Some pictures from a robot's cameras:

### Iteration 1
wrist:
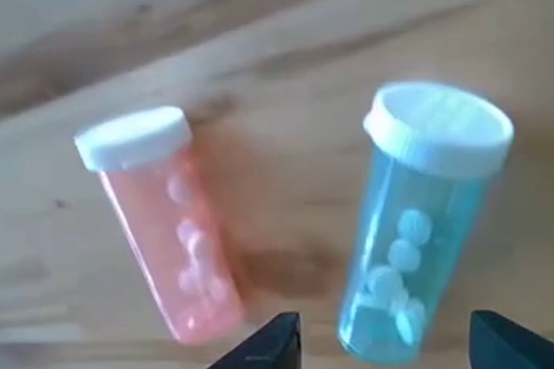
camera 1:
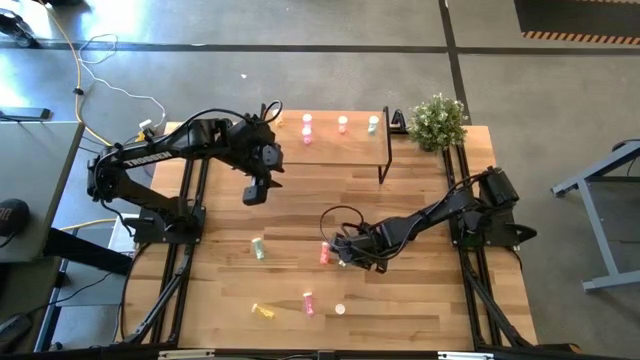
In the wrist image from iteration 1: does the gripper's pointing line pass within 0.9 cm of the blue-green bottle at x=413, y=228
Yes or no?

No.


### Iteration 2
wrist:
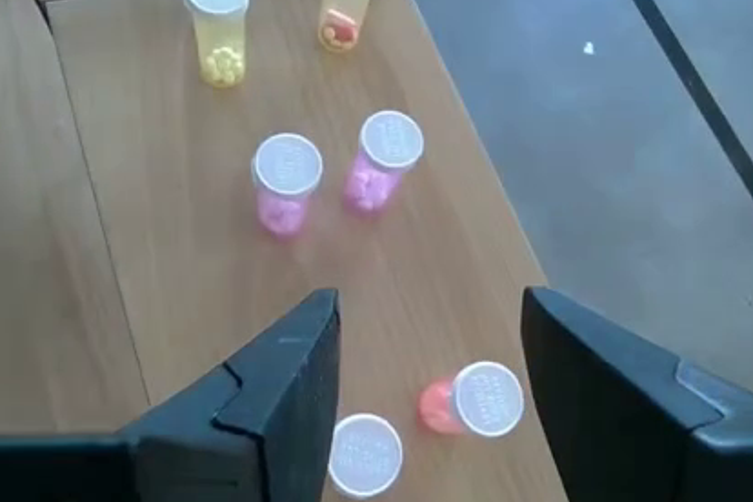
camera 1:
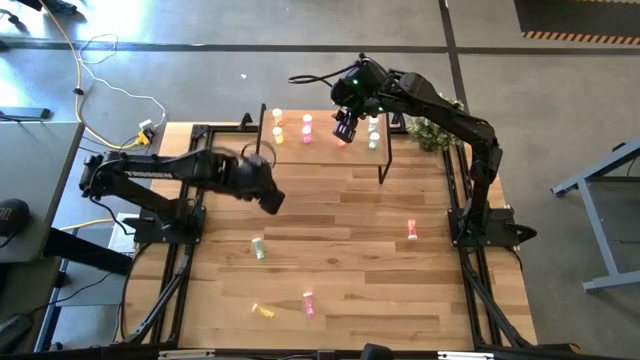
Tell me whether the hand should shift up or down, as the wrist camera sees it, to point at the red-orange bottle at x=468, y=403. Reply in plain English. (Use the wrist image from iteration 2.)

The answer is down.

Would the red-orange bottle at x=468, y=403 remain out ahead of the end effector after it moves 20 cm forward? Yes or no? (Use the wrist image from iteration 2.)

No.

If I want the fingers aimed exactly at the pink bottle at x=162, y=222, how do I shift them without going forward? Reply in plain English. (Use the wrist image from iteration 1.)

6.0 cm to the left and 1.1 cm up in the gripper frame.

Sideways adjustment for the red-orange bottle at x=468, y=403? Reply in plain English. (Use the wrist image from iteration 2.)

About 1.9 cm to the right, I think.

